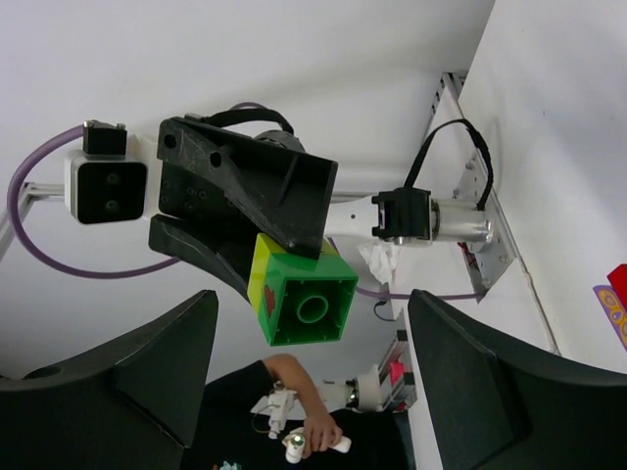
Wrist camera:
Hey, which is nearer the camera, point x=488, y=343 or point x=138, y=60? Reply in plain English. Point x=488, y=343 is the nearer one.
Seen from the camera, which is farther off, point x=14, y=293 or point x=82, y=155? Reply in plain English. Point x=14, y=293 is further.
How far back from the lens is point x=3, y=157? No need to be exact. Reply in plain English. It's about 0.89 m away.
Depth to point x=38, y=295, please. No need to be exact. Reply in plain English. Roughly 1.32 m from the viewpoint.
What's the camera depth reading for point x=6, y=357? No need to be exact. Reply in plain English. It's about 1.69 m away.
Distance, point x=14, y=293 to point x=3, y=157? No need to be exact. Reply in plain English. It's about 0.64 m.
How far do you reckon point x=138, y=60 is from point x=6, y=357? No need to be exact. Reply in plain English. That's roughly 1.67 m.
